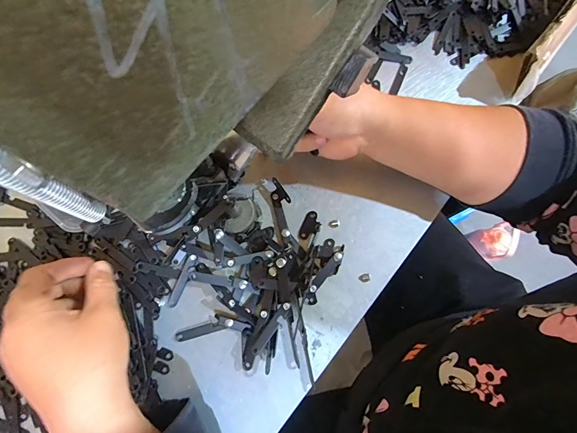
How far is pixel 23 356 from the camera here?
0.698ft

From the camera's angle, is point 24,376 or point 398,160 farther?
point 398,160

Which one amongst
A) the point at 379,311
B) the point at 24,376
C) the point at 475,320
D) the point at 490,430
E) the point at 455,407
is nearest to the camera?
the point at 24,376

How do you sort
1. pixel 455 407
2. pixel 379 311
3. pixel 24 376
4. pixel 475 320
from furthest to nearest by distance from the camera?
pixel 379 311, pixel 475 320, pixel 455 407, pixel 24 376

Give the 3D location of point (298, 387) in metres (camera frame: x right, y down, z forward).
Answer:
(0.009, 0.149, 0.302)

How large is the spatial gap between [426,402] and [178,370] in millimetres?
217

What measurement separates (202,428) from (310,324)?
4.68 inches

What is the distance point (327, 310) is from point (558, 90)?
1173 millimetres

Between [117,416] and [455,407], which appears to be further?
[455,407]

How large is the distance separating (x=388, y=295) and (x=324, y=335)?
0.24m

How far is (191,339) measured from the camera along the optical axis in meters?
0.31

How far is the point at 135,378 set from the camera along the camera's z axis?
293mm

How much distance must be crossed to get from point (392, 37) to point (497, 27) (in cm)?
12.1

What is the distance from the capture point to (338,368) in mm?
638

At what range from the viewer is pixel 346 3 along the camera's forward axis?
0.432 ft

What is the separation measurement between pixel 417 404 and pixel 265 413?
134 mm

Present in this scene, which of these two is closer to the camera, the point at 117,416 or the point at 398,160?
the point at 117,416

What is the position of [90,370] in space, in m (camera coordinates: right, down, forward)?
(-0.127, 0.099, 0.219)

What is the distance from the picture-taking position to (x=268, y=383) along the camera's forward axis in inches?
11.86

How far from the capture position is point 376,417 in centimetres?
36.1

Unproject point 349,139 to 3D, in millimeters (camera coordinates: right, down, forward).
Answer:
(50, -63, 282)

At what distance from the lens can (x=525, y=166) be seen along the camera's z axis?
28.7cm

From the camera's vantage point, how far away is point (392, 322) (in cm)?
51.3
